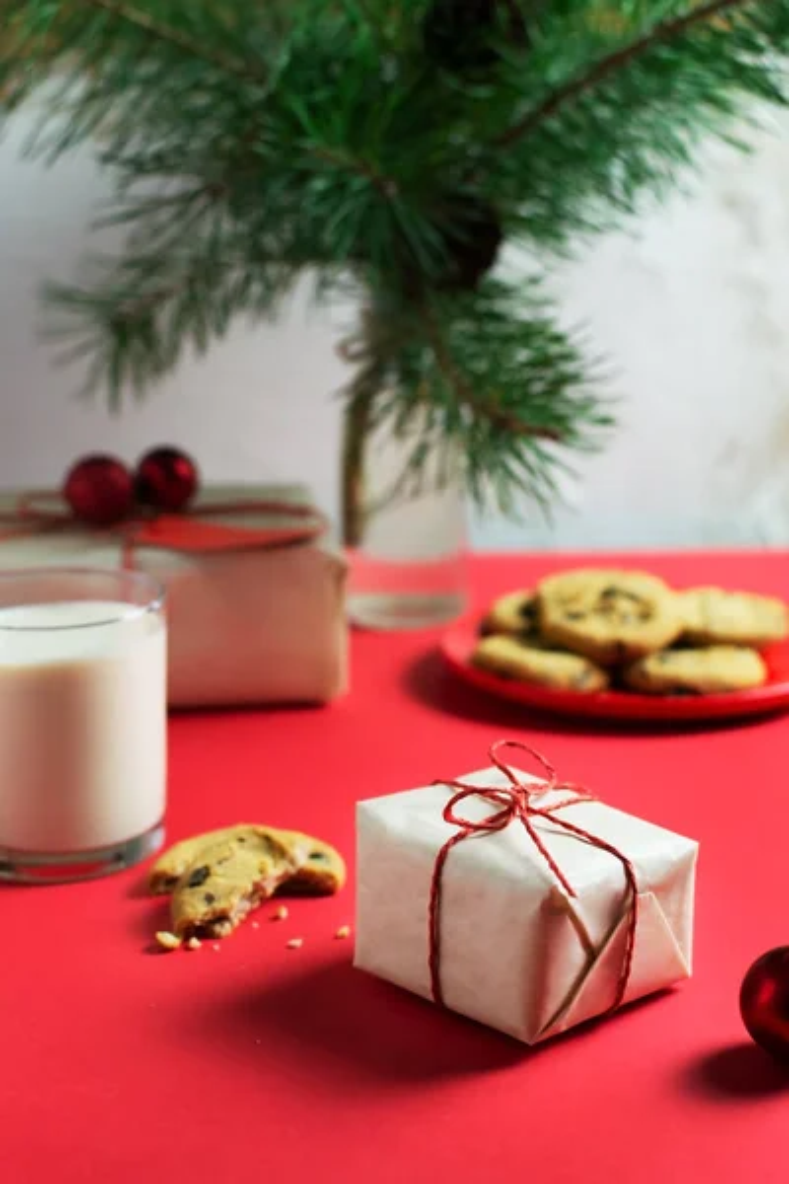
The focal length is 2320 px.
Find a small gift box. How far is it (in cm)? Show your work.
Pixel: (521, 900)
Edges: (359, 873), (691, 928)
Size in the image = sqrt((691 - 359)^2 + (928 - 873)^2) = 337 px
True size: about 10.6 cm
Distance from the camera = focal length * true size / size in the image = 2320 * 10.6 / 337 = 73.0 cm
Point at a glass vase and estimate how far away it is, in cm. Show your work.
Pixel: (403, 531)
Edges: (385, 429), (417, 628)
Size in the image = sqrt((417 - 385)^2 + (628 - 429)^2) = 202 px
True size: about 10.1 cm
Distance from the camera = focal length * true size / size in the image = 2320 * 10.1 / 202 = 116.0 cm
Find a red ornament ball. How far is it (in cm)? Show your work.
Pixel: (99, 490)
Edges: (85, 456), (113, 523)
Size in the image = sqrt((113 - 85)^2 + (523 - 456)^2) = 73 px
True size: about 3.3 cm
Distance from the camera = focal length * true size / size in the image = 2320 * 3.3 / 73 = 104.9 cm
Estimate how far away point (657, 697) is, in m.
0.995
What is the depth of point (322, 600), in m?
1.031
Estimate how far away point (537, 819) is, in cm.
74.7
